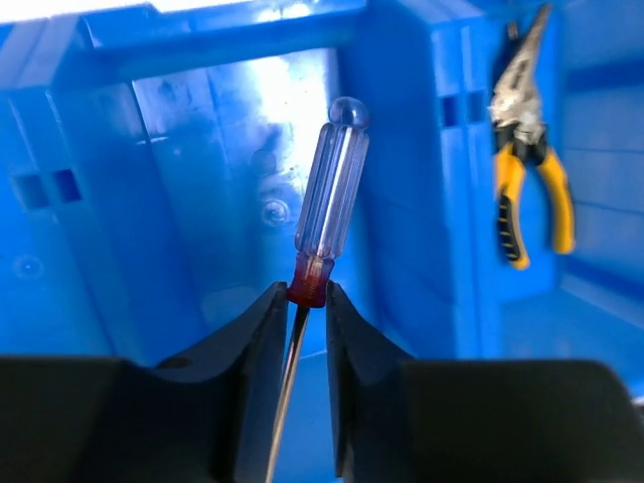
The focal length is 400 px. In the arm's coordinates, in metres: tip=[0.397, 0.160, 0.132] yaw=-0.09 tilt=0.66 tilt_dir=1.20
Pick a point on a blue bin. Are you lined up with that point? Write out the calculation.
Blue bin: at (159, 133)
Going straight down, the gripper lands at: (305, 291)
Offset right in the image: about -0.068 m
Offset up in the image: about 0.059 m
Image right, in the arm's axes = (cos(yaw), sin(yaw)) = (cos(-0.09), sin(-0.09)) = (0.996, -0.090)
Image up, in the arm's axes = (-sin(yaw), cos(yaw)) = (0.090, 0.996)
Move = offset right * image right + offset up * image up = -0.068 * (0.996, -0.090) + 0.059 * (0.090, 0.996) = (-0.062, 0.065) m
Goal = tip + move = (0.397, 0.160) + (-0.062, 0.065) = (0.335, 0.225) m
Distance to move = sqrt((-0.062)^2 + 0.065^2) = 0.090 m
Lined up (within 0.02 m)? 0.090 >= 0.02, so no
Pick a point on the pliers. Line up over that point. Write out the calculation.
Pliers: at (515, 106)
Going straight down, the gripper lands at: (305, 291)
Offset right in the image: about 0.155 m
Offset up in the image: about 0.079 m
Image right, in the arm's axes = (cos(yaw), sin(yaw)) = (cos(-0.09), sin(-0.09)) = (0.996, -0.090)
Image up, in the arm's axes = (-sin(yaw), cos(yaw)) = (0.090, 0.996)
Move = offset right * image right + offset up * image up = 0.155 * (0.996, -0.090) + 0.079 * (0.090, 0.996) = (0.161, 0.065) m
Goal = tip + move = (0.397, 0.160) + (0.161, 0.065) = (0.558, 0.225) m
Distance to move = sqrt(0.161^2 + 0.065^2) = 0.174 m
Already lined up (within 0.02 m)? 0.174 >= 0.02, so no
